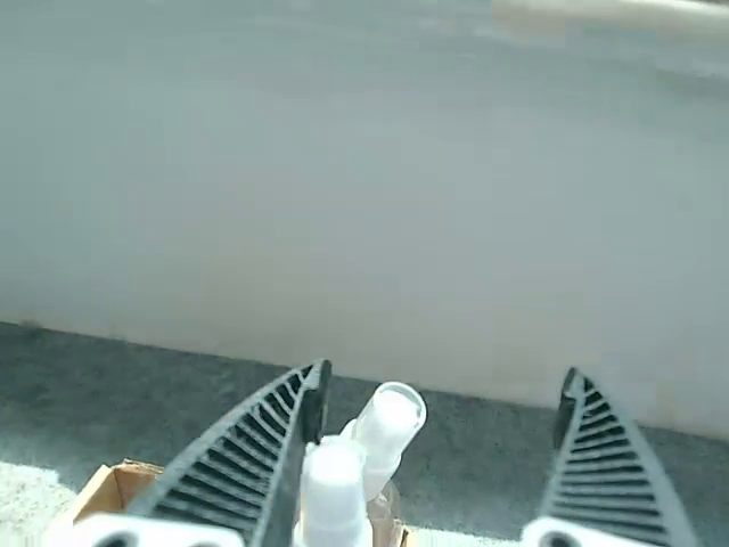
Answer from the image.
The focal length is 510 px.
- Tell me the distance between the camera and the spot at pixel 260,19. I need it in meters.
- It's about 0.27 m away.
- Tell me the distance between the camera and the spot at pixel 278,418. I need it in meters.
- It's about 0.10 m away.
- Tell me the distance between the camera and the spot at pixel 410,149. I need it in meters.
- It's about 0.30 m away.
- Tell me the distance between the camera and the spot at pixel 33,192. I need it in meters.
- It's about 0.33 m away.
